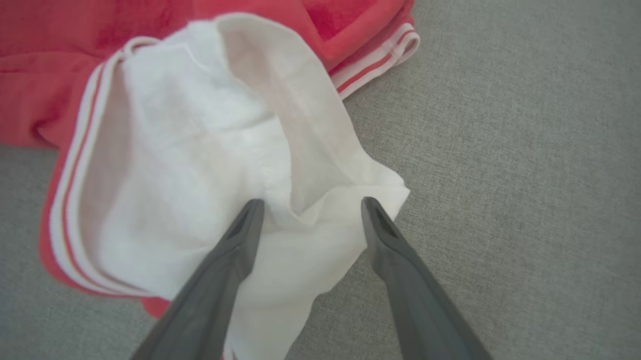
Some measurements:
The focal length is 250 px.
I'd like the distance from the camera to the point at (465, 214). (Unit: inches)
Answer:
Close to 5.1 inches.
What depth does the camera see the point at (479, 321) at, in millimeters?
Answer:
The depth is 121 millimeters.
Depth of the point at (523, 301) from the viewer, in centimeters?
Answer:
Roughly 12.3 centimeters from the viewpoint.
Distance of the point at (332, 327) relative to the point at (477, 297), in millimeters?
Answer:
approx 76 millimeters
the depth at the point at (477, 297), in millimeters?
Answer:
Close to 123 millimeters.
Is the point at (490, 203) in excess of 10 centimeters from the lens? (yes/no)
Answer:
yes
